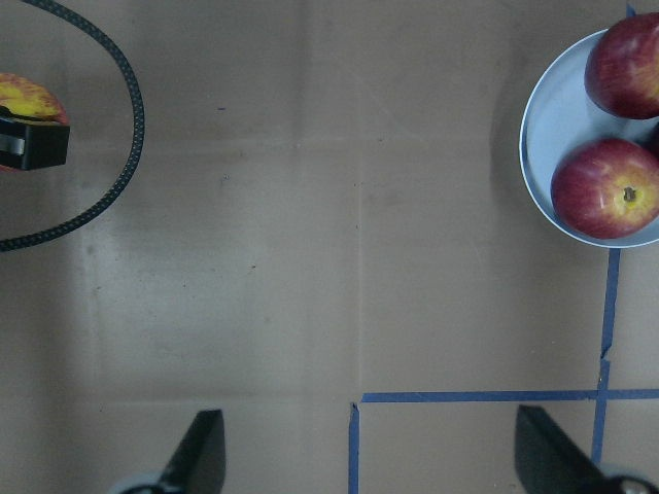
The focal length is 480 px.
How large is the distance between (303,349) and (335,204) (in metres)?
0.138

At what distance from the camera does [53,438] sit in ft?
1.507

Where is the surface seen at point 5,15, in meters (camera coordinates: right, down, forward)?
(-0.276, -0.198, 0.402)

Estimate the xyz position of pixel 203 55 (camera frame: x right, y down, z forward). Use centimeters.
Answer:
(-10.9, -16.5, 40.7)

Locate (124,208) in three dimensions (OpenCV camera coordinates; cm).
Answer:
(-18.5, -3.6, 42.7)

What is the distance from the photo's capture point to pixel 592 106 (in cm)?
40.6

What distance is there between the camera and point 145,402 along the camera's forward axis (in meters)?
0.454

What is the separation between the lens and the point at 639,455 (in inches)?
18.17

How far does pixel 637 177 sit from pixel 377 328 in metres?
0.241

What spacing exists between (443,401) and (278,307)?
0.180 meters

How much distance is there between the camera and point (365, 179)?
1.387 feet

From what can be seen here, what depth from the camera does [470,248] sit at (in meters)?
0.432

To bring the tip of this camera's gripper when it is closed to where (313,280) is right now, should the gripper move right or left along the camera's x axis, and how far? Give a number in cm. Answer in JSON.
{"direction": "left", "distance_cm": 2.8}

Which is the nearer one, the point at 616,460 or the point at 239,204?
the point at 239,204

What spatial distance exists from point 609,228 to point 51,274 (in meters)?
0.474

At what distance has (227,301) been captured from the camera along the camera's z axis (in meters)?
0.439

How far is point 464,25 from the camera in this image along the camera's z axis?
0.403 metres

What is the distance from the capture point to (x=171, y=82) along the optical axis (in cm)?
41.1

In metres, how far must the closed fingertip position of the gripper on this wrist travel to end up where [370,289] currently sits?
0.279

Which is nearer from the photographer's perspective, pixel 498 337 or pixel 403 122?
pixel 403 122

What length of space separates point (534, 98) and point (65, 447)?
0.537m

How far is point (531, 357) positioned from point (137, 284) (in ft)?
1.218

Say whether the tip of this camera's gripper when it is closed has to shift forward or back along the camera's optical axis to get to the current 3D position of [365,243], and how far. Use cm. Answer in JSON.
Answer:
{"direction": "forward", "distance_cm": 27.1}

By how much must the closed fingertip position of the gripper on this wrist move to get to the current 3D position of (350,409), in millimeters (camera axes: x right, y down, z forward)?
(7, 95, 294)
